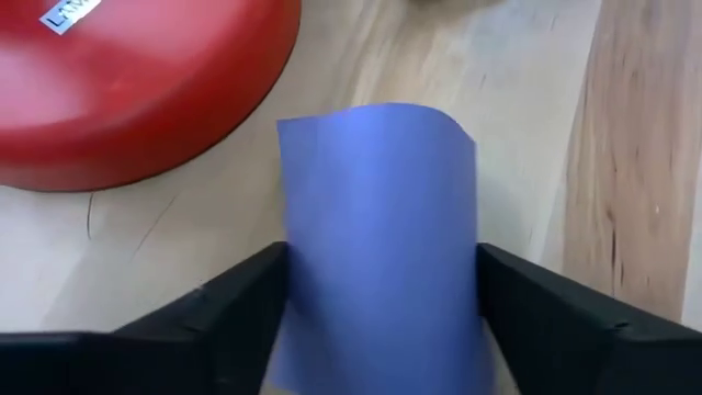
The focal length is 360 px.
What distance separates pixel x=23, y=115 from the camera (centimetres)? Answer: 8.9
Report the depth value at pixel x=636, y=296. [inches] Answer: 3.9
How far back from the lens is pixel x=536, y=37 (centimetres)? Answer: 11.5
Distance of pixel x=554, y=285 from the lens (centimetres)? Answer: 7.6
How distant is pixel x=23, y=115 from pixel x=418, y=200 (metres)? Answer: 0.101
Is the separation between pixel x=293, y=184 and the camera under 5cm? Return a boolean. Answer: False
